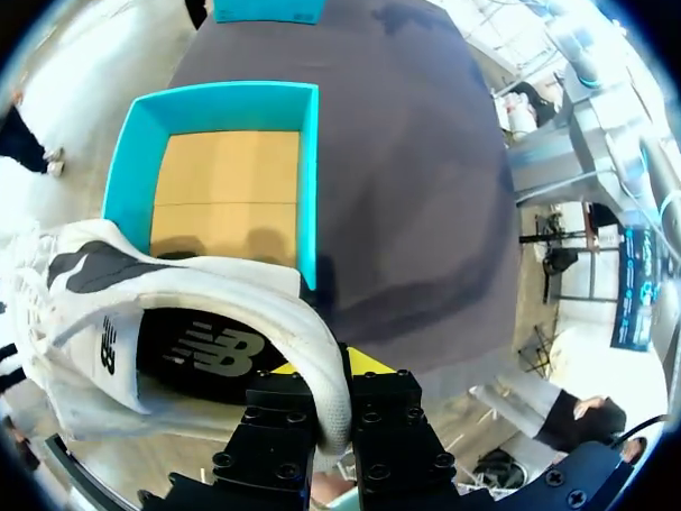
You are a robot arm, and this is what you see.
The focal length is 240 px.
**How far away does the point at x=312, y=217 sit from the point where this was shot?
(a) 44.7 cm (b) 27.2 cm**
(b)

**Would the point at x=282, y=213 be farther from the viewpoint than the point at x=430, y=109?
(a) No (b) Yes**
(a)

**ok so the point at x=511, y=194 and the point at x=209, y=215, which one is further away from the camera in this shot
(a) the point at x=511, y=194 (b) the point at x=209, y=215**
(a)

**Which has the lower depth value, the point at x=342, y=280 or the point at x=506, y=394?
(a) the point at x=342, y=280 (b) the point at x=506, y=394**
(a)

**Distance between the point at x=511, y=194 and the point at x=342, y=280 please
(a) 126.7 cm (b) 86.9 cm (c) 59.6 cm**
(c)

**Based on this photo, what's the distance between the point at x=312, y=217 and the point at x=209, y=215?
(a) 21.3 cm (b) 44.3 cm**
(a)

